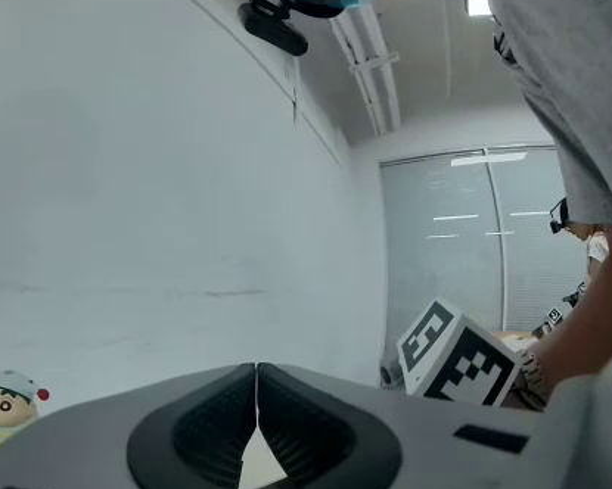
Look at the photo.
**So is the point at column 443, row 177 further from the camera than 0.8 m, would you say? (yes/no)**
yes

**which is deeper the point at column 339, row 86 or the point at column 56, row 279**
the point at column 339, row 86

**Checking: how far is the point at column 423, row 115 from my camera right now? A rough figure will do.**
approximately 2.1 m

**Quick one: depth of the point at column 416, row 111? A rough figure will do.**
approximately 2.1 m

